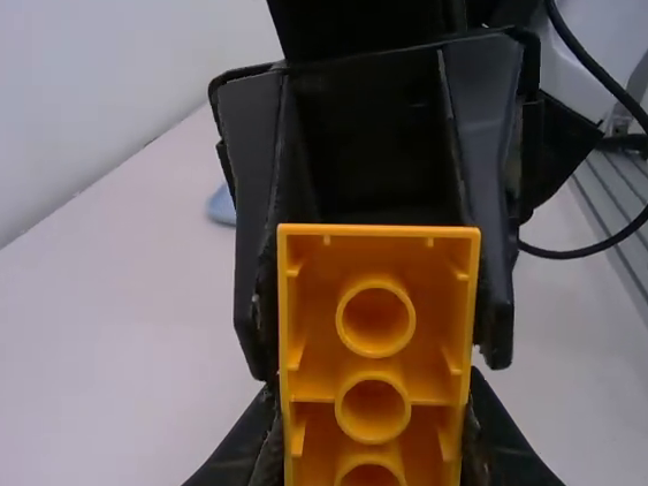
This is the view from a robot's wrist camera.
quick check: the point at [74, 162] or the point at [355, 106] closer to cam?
the point at [355, 106]
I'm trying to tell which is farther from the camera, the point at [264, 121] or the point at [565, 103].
the point at [565, 103]
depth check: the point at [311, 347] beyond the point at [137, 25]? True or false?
false
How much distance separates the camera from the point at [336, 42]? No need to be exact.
13 cm
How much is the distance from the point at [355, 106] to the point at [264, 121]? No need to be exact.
3 cm
